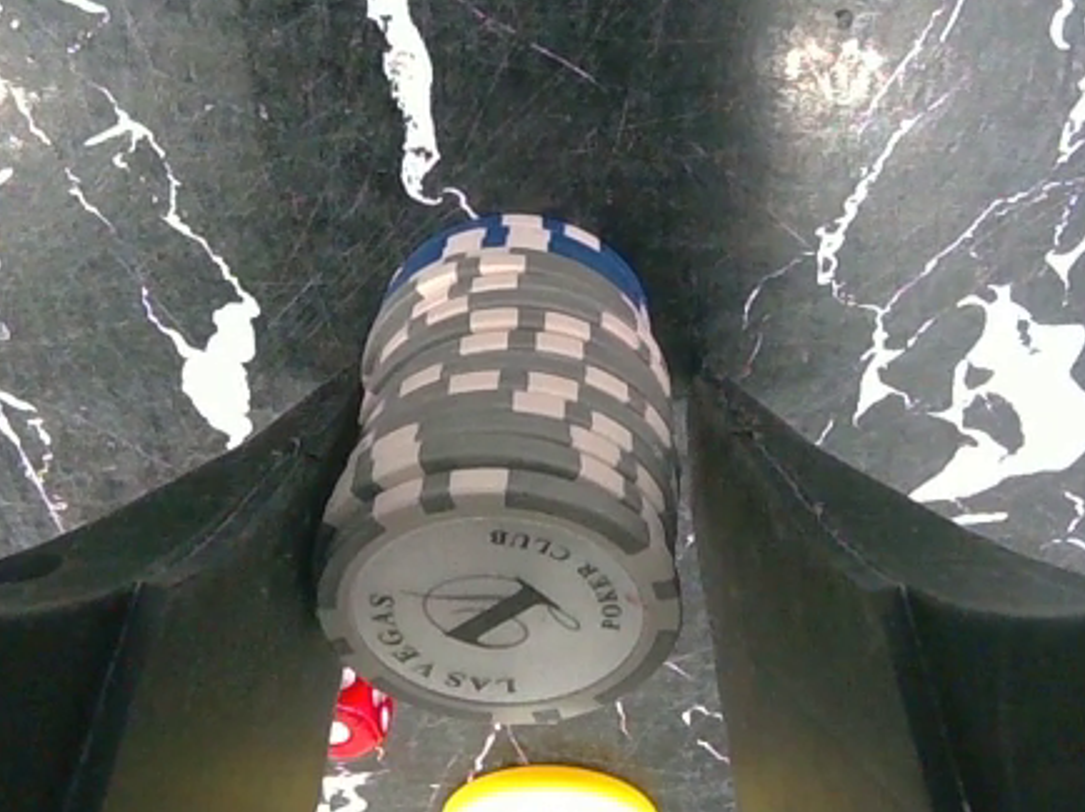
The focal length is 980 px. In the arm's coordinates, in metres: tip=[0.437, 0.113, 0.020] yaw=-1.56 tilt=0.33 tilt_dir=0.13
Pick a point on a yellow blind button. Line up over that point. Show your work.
Yellow blind button: pixel (533, 808)
Where the gripper would land: (529, 392)
Error right in the picture ≈ 0.000 m
Error up in the picture ≈ -0.116 m
Picture right, in the arm's axes = (cos(yaw), sin(yaw)) = (cos(-1.56), sin(-1.56)) = (0.011, -1.000)
Picture up, in the arm's axes = (-sin(yaw), cos(yaw)) = (1.000, 0.011)
Move = error right × picture right + error up × picture up = 0.000 × (0.011, -1.000) + (-0.116) × (1.000, 0.011) = (-0.116, -0.001) m
Target = tip + move = (0.437, 0.113) + (-0.116, -0.001) = (0.321, 0.112) m
Length of the move = √((-0.116)² + (-0.001)²) = 0.116 m
Lined up before the move (within 0.02 m)? 0.116 ≥ 0.02, so no
